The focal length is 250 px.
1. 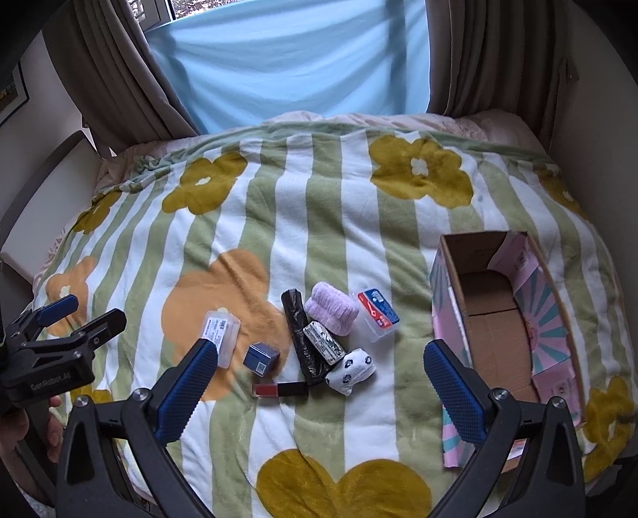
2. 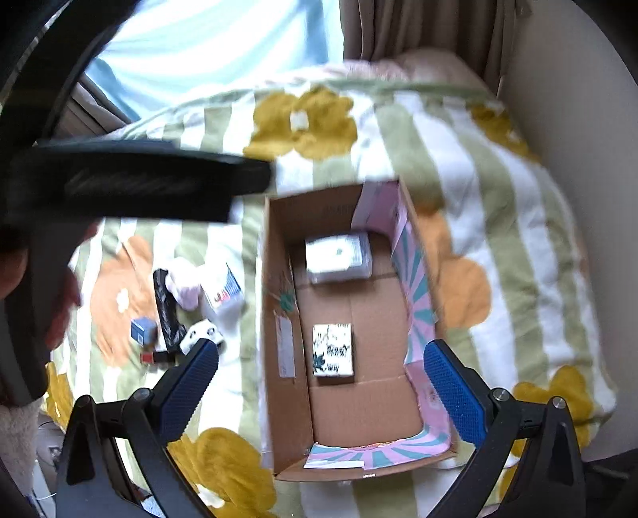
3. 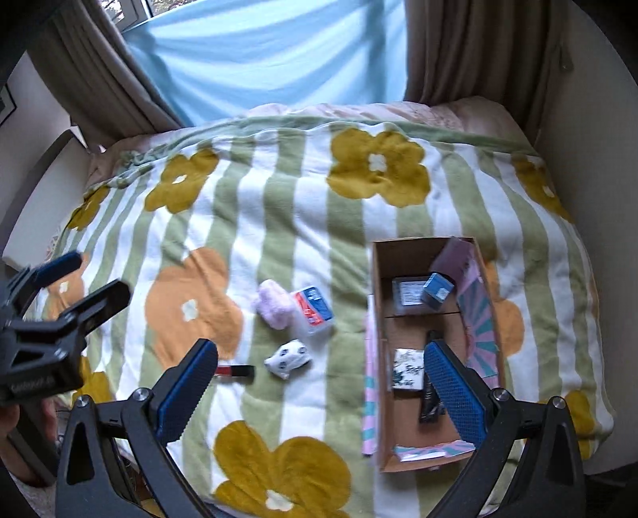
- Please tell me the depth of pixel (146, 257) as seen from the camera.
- 52 cm
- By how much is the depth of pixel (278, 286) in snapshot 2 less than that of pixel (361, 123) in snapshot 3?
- 29 cm
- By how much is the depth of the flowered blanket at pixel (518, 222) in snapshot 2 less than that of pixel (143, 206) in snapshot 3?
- 28 cm
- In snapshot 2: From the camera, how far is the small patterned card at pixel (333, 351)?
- 28 cm
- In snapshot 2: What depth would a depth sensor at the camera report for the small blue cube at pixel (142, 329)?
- 32 cm
